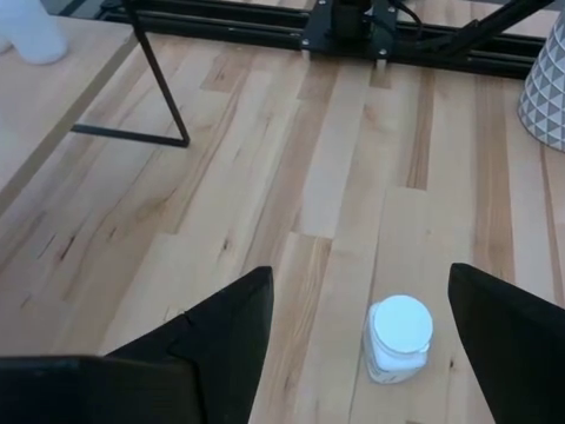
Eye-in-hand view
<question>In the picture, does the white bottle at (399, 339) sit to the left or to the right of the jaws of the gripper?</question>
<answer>Right.</answer>
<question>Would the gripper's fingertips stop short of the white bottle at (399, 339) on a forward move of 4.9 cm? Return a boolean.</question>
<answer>True</answer>
